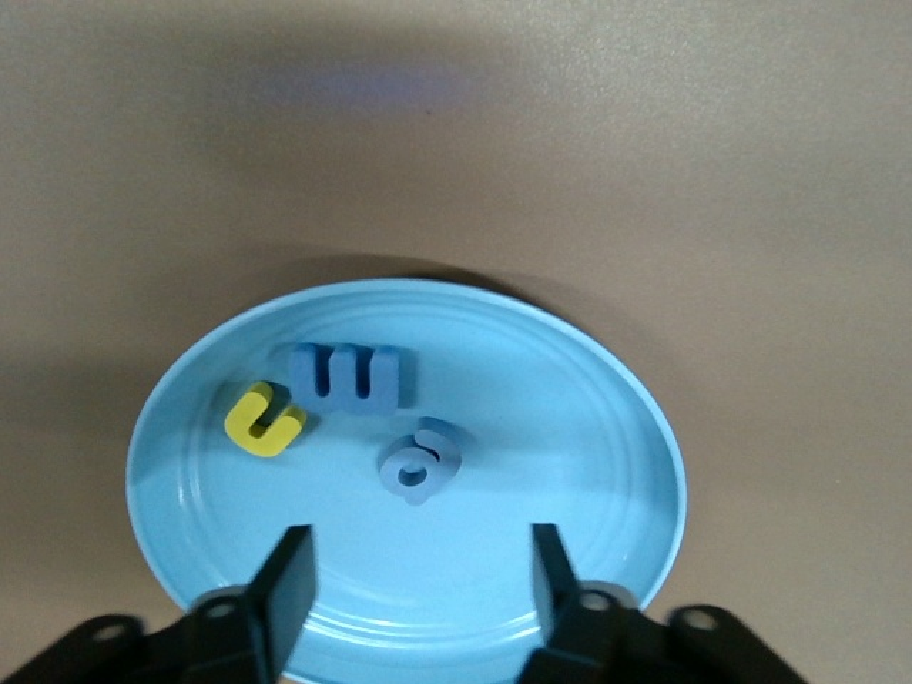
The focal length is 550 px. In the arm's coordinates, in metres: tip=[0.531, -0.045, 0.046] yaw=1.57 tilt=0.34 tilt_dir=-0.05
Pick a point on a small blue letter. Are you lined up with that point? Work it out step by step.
Small blue letter: at (419, 465)
Going straight down, the gripper lands at: (430, 454)
Offset right in the picture ≈ -0.005 m
Offset up in the picture ≈ -0.008 m
Picture right, in the arm's axes = (cos(yaw), sin(yaw)) = (cos(1.57), sin(1.57)) = (0.001, 1.000)
Picture up, in the arm's axes = (-sin(yaw), cos(yaw)) = (-1.000, 0.001)
Move = offset right · picture right + offset up · picture up = -0.005 · (0.001, 1.000) + (-0.008) · (-1.000, 0.001) = (0.008, -0.005) m
New position = tip + move = (0.531, -0.045) + (0.008, -0.005) = (0.539, -0.050) m
Length of the move = √(0.008² + (-0.005)²) = 0.009 m
Lined up (within 0.02 m)? 0.009 < 0.02, so yes
